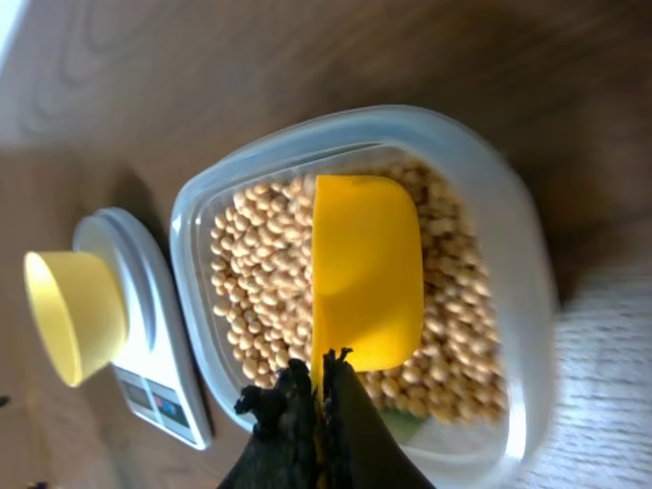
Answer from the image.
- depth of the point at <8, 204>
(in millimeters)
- Its depth is about 735 mm.
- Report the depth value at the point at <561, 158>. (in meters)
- 0.156 m, roughly.
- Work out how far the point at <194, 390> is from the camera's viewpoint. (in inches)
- Roughly 14.7 in from the viewpoint.
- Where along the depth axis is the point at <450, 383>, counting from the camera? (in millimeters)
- Looks like 148 mm.
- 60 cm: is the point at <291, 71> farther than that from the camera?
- no
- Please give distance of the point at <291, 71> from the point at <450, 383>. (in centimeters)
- 17.3 cm or so.
